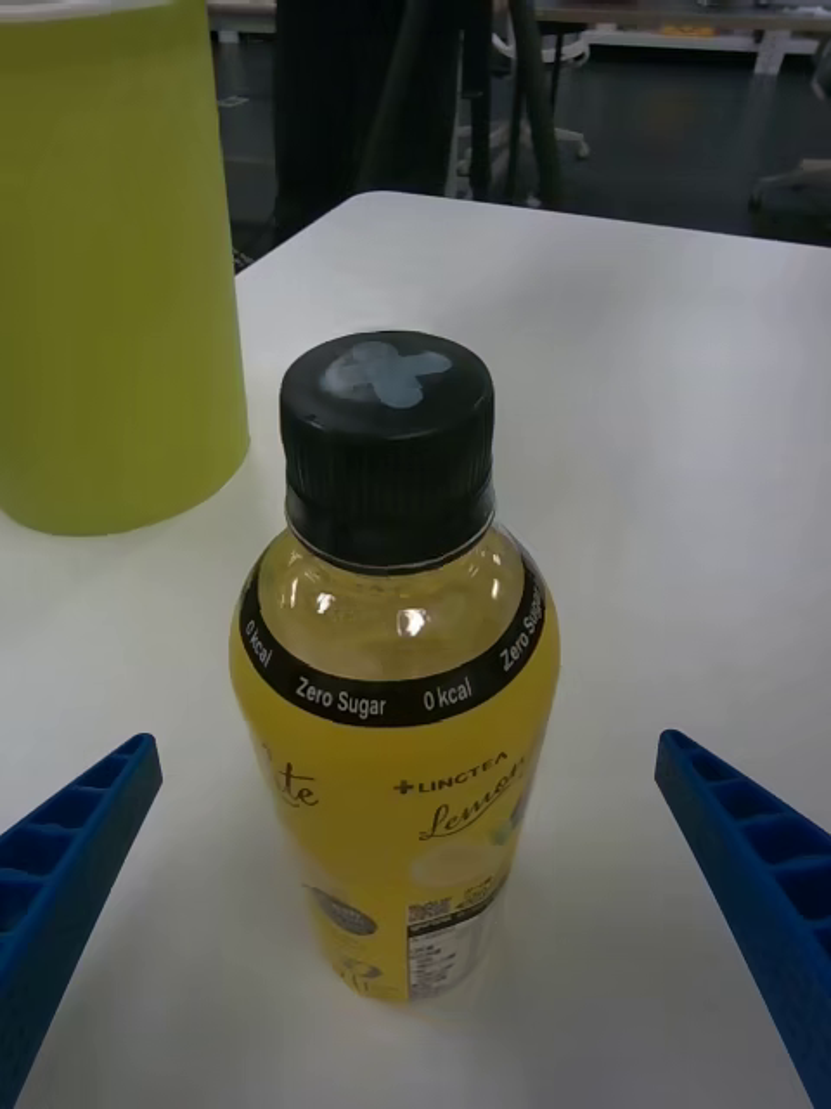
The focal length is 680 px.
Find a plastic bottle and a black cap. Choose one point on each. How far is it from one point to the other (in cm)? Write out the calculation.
Plastic bottle: pixel (397, 680), depth ≈ 10.4 cm
Black cap: pixel (376, 447), depth ≈ 8.5 cm
Difference in the image plane ≈ 3.3 cm
Depth difference = 10.4 - 8.5 = 1.9 cm
Total distance = √(difference in the image plane² + depth difference²) = √(3.3² + 1.9²) = 3.8 cm
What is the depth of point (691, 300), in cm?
58.7
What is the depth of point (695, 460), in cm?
42.2
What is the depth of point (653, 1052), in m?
0.206
